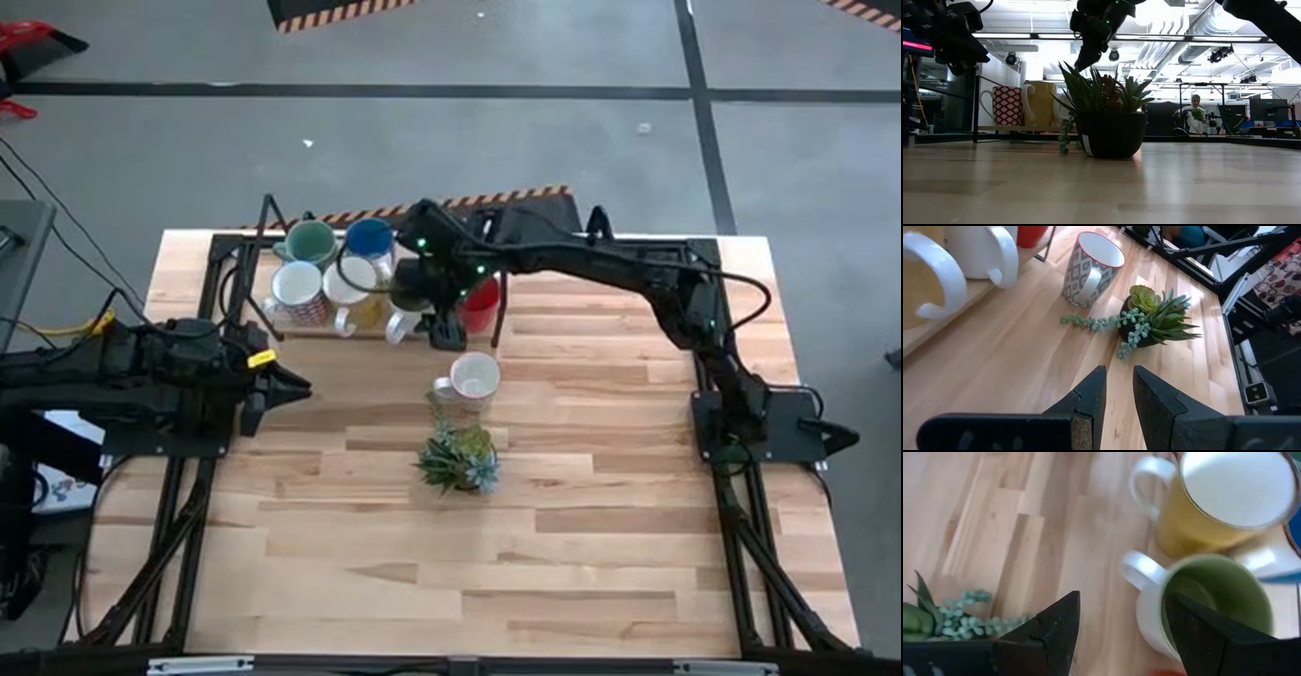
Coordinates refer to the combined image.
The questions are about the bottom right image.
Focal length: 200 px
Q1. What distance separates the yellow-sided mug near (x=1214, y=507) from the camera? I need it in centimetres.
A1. 14.9

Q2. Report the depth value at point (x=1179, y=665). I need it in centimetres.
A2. 27.1

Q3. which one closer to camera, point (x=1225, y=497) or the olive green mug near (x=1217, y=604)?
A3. point (x=1225, y=497)

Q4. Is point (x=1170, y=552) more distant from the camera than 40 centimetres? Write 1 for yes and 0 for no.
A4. 0

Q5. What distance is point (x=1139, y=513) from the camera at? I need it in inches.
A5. 12.8

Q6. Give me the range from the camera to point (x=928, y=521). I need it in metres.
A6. 0.313

